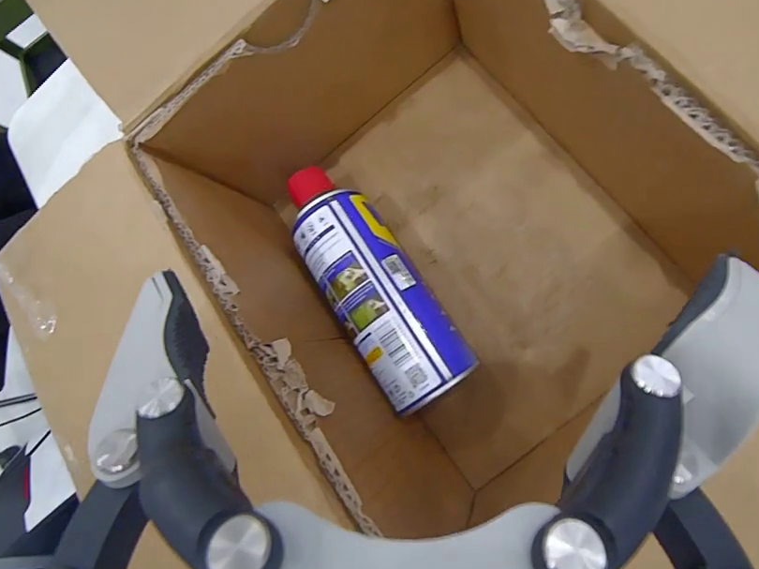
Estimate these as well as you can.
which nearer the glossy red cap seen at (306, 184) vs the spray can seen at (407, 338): The spray can.
